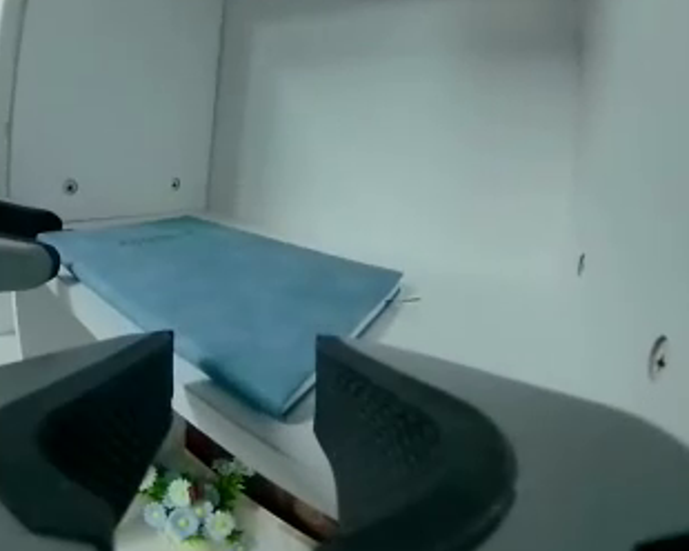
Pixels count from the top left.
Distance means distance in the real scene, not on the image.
The Euclidean distance from the spot at (354, 147) to the spot at (494, 272) measures 16.8 cm.
Looking at the spot at (25, 276) and the spot at (463, 201), what sits nearer the lens is the spot at (25, 276).
Of the spot at (114, 134) and the spot at (156, 123), the camera is closer to the spot at (114, 134).
The z-distance from the camera to the spot at (416, 16) is 25.3 cm.
